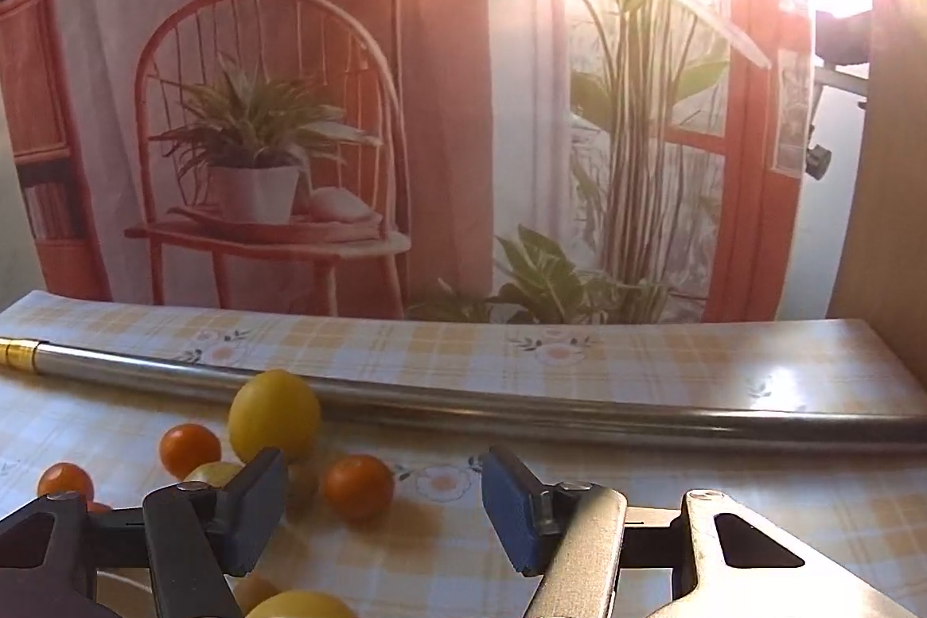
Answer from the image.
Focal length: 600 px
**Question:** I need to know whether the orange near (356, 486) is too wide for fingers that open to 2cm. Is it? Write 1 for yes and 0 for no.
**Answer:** 1

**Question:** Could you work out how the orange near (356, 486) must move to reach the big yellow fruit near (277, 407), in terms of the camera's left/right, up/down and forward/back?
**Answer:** Left: 4.6cm; up: 3.7cm; forward: 2.8cm.

